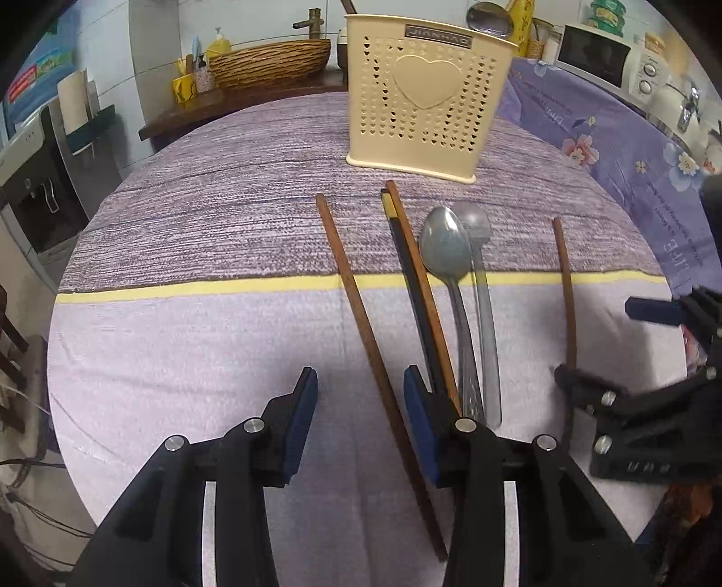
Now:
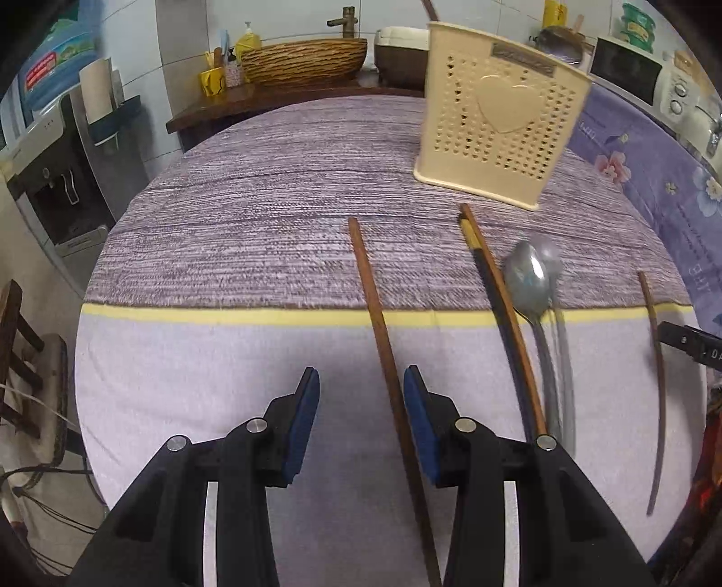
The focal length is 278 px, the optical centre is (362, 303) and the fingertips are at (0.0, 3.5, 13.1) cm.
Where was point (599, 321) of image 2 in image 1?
[534, 284]
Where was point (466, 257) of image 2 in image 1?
[383, 226]
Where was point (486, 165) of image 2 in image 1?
[413, 142]
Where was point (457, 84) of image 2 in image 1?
[375, 68]
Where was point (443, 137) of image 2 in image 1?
[367, 120]
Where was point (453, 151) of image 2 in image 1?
[379, 132]
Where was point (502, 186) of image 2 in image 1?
[433, 162]
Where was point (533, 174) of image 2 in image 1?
[463, 146]
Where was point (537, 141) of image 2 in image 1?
[463, 113]
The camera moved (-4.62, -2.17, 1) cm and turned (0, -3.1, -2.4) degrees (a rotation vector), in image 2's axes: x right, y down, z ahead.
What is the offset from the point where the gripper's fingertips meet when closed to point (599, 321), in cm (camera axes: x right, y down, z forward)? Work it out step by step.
Same point in image 1: (534, 284)
Lens distortion: too large to triangulate
Depth by eye ≈ 15.6 cm
Right of the camera ≈ 18.4 cm
Down from the camera ≈ 1.4 cm
Offset = (right, down, depth) - fingertips = (18.4, 1.4, 15.6) - (0.0, 3.5, 13.1) = (18.4, -2.1, 2.5) cm
If I closed now, would that point be between the fingertips? no
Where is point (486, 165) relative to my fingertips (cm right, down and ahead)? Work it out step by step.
Same point in image 1: (413, 142)
Lens distortion: too large to triangulate
Depth by eye ≈ 21.0 cm
Right of the camera ≈ 11.2 cm
Down from the camera ≈ -12.4 cm
Offset = (right, down, depth) - fingertips = (11.2, -12.4, 21.0) - (0.0, 3.5, 13.1) = (11.2, -15.9, 7.9) cm
If I closed now, would that point be between the fingertips? no
